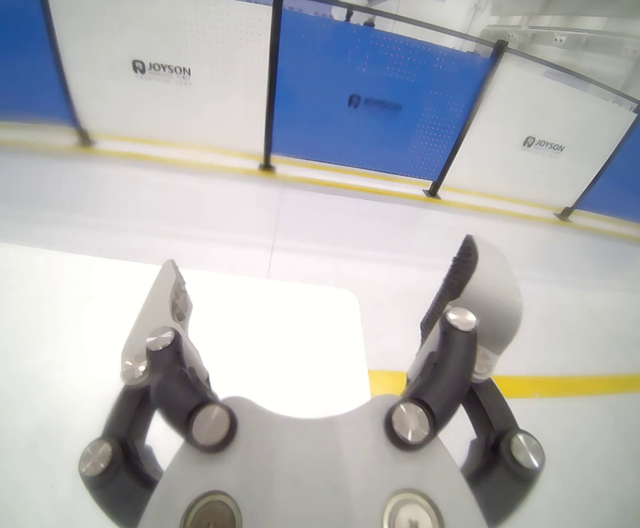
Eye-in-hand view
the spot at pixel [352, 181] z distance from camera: 2.09 meters
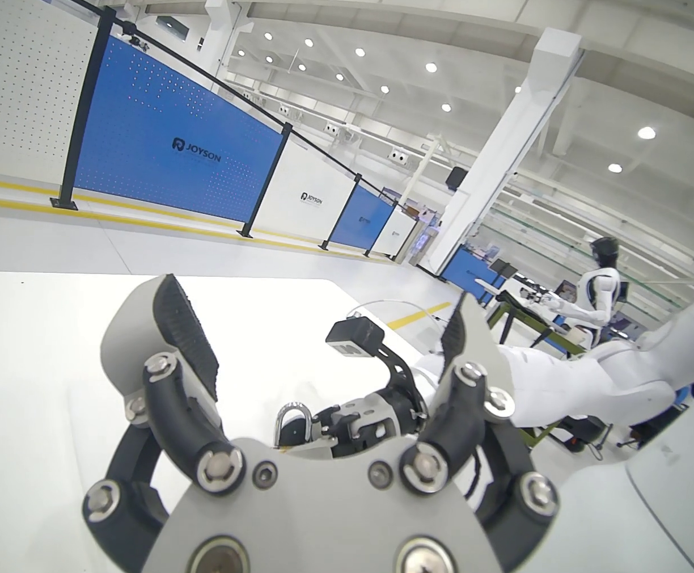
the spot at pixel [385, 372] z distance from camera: 0.62 meters
